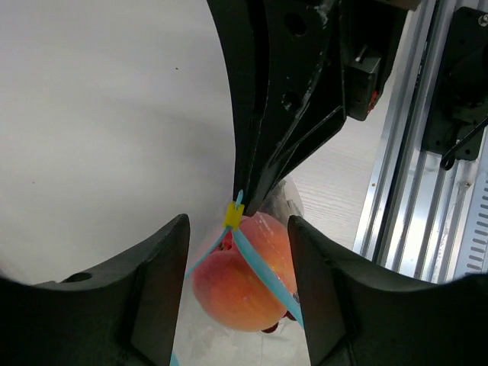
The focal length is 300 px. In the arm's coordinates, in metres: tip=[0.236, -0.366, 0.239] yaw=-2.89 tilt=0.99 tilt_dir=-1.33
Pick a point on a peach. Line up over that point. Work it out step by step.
Peach: at (228, 286)
Going straight down, the gripper lands at: (241, 224)
Error right in the image ≈ -0.006 m
Error up in the image ≈ -0.036 m
Image right, in the arm's axes = (cos(yaw), sin(yaw)) = (cos(-2.89), sin(-2.89)) = (-0.969, -0.249)
Image up, in the arm's axes = (-sin(yaw), cos(yaw)) = (0.249, -0.969)
Move = error right * image right + error up * image up = -0.006 * (-0.969, -0.249) + (-0.036) * (0.249, -0.969) = (-0.003, 0.036) m
Goal = tip + move = (0.236, -0.366) + (-0.003, 0.036) = (0.233, -0.330) m
Length of the move = sqrt((-0.003)^2 + 0.036^2) = 0.036 m
Lined up to begin with (within 0.02 m)? 0.036 >= 0.02, so no
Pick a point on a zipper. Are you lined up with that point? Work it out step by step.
Zipper: at (262, 268)
Going straight down, the gripper lands at: (241, 224)
Error right in the image ≈ 0.012 m
Error up in the image ≈ -0.023 m
Image right, in the arm's axes = (cos(yaw), sin(yaw)) = (cos(-2.89), sin(-2.89)) = (-0.969, -0.249)
Image up, in the arm's axes = (-sin(yaw), cos(yaw)) = (0.249, -0.969)
Move = error right * image right + error up * image up = 0.012 * (-0.969, -0.249) + (-0.023) * (0.249, -0.969) = (-0.017, 0.019) m
Goal = tip + move = (0.236, -0.366) + (-0.017, 0.019) = (0.219, -0.347) m
Length of the move = sqrt((-0.017)^2 + 0.019^2) = 0.025 m
Lined up (within 0.02 m)? 0.025 >= 0.02, so no
